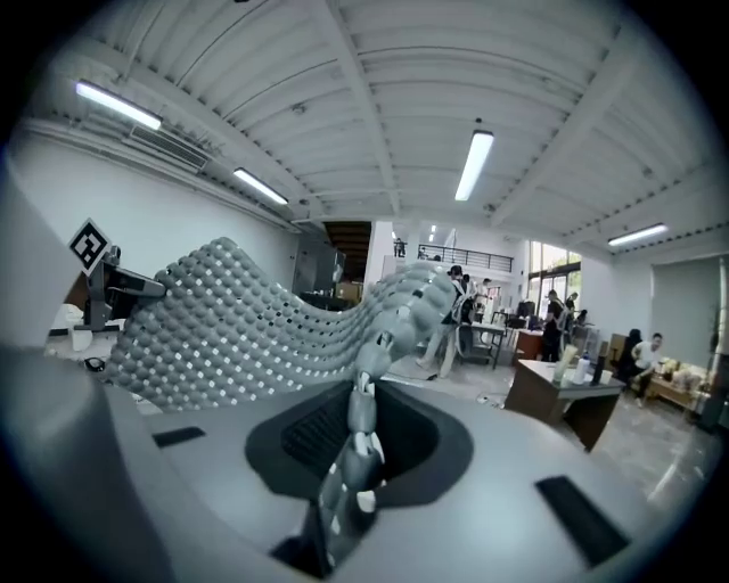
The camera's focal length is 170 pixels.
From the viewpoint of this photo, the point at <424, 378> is 230.3 cm away.
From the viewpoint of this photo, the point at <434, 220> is 316.8 cm away.
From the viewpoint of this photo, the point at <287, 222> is 407.1 cm away.
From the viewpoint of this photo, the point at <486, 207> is 205.3 cm away.
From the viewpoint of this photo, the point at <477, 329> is 274.2 cm away.
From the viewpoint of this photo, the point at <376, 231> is 387.3 cm away.
